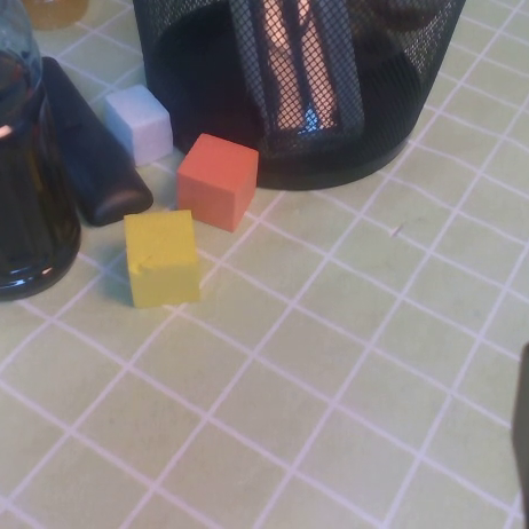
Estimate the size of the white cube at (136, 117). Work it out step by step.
Physical span ≈ 4.6 cm
Edge pixels: (117, 93), (165, 155)
Span in pixels = √((165 − 117)² + (155 − 93)²) = 78 px
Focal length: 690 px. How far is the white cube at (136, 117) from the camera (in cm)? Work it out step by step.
Depth = focal length × physical span ÷ span in pixels = 690 × 4.6 ÷ 78 = 40.7 cm
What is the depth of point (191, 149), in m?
0.399
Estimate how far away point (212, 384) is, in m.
0.351
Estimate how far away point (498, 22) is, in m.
0.584
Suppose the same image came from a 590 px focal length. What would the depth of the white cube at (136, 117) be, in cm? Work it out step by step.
Depth = focal length × physical span ÷ span in pixels = 590 × 4.6 ÷ 78 = 34.8 cm
